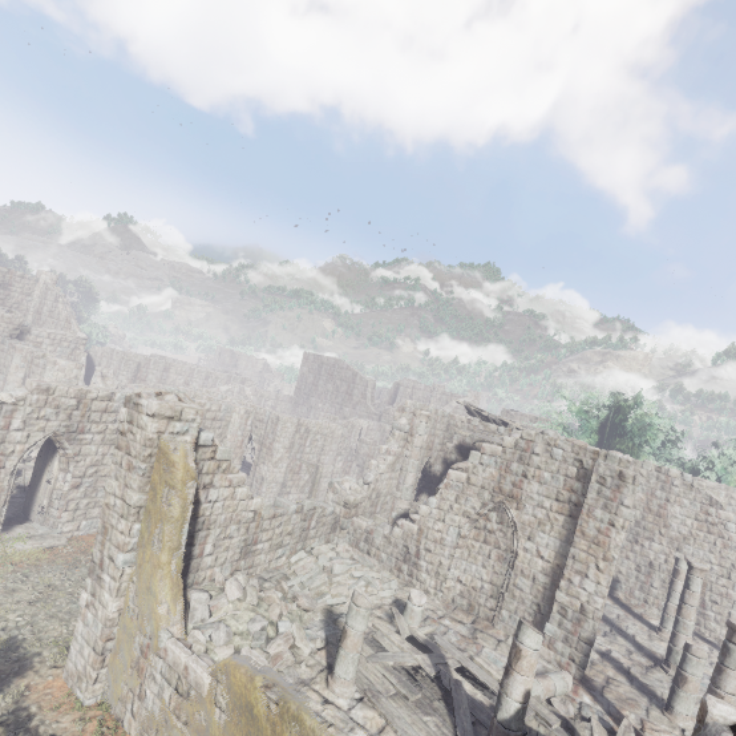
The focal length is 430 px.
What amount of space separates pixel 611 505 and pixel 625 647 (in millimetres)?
7219

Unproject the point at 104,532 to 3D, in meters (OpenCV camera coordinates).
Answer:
(-6.54, 4.12, 10.44)

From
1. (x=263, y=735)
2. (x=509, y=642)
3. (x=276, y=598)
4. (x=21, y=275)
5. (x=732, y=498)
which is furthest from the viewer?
(x=21, y=275)

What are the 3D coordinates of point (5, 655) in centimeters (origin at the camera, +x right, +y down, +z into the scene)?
(-931, 745, 1074)

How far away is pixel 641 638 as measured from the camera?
17.0 meters

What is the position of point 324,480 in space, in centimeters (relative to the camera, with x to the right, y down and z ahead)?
(-317, 842, 3104)

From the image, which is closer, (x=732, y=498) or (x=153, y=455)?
(x=153, y=455)

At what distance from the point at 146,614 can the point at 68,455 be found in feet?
35.3

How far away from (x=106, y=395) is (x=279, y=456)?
1157 cm

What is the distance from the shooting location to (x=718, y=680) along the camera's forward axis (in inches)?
355

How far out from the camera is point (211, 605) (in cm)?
1102

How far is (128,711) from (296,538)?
283 inches

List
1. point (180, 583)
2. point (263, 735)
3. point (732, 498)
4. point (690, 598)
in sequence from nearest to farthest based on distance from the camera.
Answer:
point (263, 735) → point (180, 583) → point (690, 598) → point (732, 498)

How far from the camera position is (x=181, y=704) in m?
8.44

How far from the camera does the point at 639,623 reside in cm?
1837

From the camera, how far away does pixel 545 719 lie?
32.5 feet

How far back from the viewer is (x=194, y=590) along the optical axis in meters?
11.3

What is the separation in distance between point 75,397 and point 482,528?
55.2 feet

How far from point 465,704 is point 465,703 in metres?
0.04

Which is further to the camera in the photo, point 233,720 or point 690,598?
point 690,598

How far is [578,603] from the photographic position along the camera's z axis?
42.8 ft

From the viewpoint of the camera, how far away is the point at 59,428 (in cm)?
1683

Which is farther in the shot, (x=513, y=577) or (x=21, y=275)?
(x=21, y=275)
